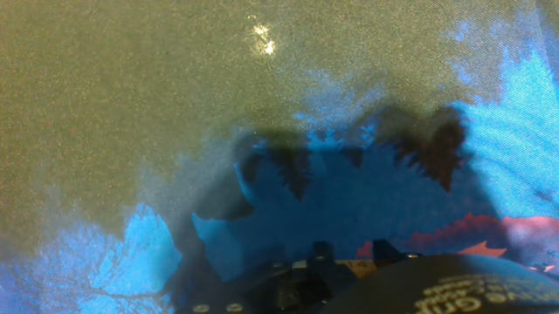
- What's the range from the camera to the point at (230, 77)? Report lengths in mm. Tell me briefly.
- The point at (230, 77) appears at a camera distance of 221 millimeters.
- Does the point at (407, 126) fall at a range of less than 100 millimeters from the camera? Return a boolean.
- false
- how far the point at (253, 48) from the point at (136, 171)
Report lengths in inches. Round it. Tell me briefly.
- The straight-line distance between the point at (253, 48) and the point at (136, 171) is 4 inches.
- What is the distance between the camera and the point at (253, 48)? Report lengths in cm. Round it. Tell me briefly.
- The distance between the lens and the point at (253, 48) is 22 centimeters.
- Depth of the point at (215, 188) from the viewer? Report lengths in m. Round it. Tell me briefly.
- The point at (215, 188) sits 0.23 meters from the camera.
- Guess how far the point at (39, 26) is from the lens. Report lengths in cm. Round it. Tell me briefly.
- The range from the camera to the point at (39, 26) is 21 centimeters.
